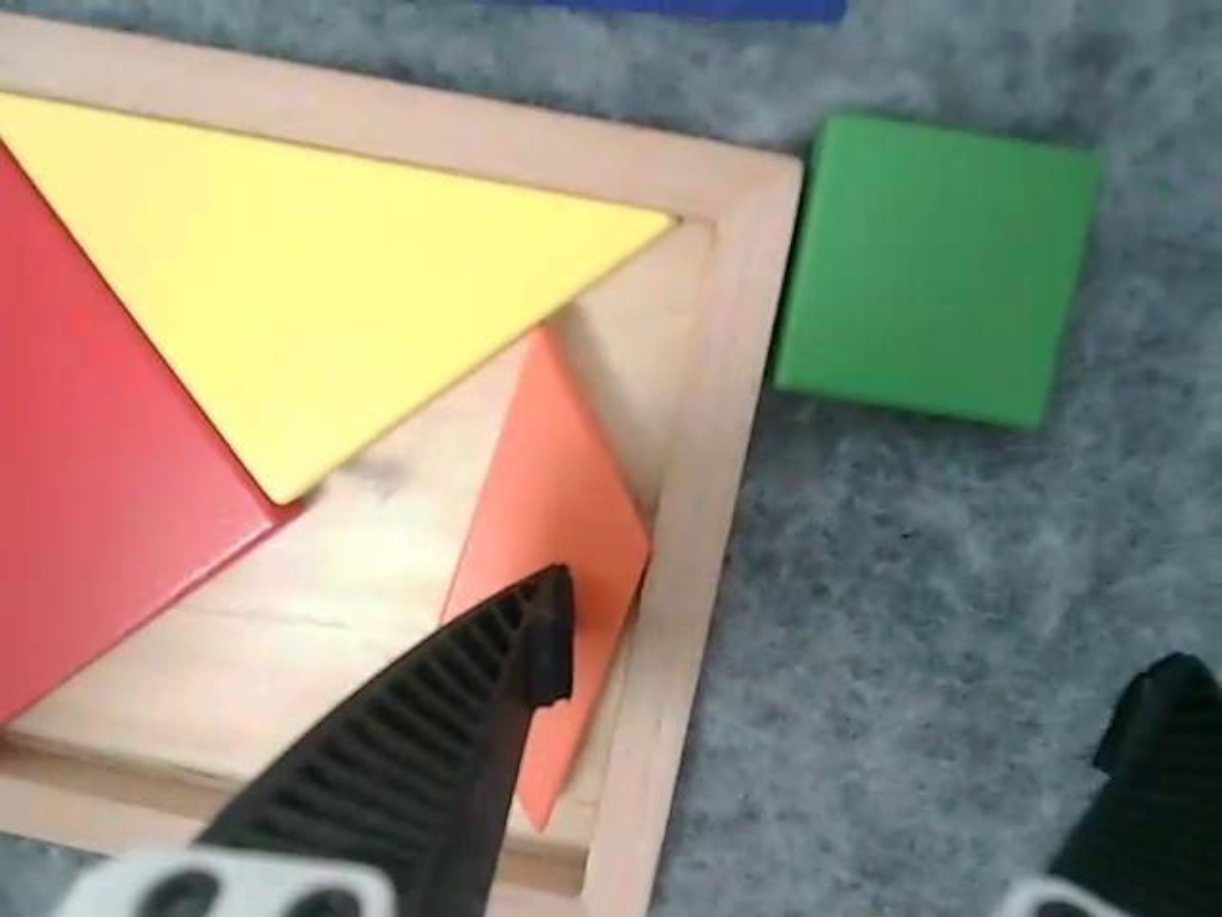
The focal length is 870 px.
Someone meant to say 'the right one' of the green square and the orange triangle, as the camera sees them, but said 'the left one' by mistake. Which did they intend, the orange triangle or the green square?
the green square
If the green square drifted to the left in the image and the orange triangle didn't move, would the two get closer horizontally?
yes
